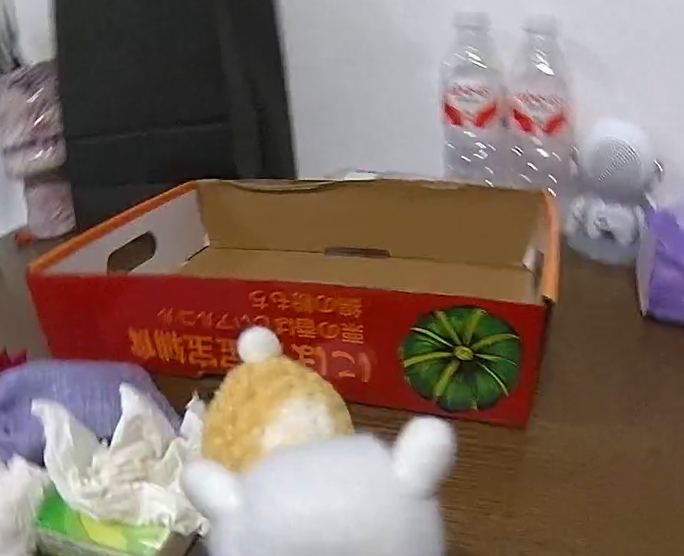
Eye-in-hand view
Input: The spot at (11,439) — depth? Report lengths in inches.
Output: 9.0 in
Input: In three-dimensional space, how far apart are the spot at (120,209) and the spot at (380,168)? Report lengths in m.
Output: 0.292 m
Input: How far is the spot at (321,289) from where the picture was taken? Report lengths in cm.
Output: 26.6 cm
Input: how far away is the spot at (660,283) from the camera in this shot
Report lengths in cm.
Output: 35.9 cm
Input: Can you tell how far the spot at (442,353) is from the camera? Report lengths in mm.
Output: 261 mm
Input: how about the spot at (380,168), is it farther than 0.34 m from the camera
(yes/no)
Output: yes
